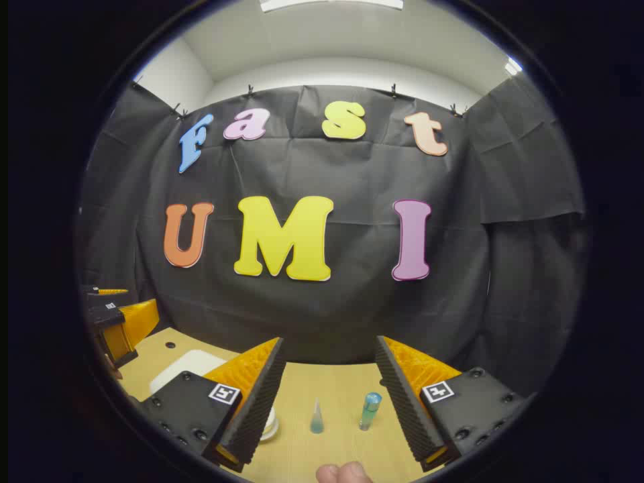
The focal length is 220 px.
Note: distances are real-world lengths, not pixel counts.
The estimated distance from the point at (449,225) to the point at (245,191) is 802 mm.
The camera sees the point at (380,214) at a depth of 766 mm.
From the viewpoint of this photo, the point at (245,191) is 784 mm away.
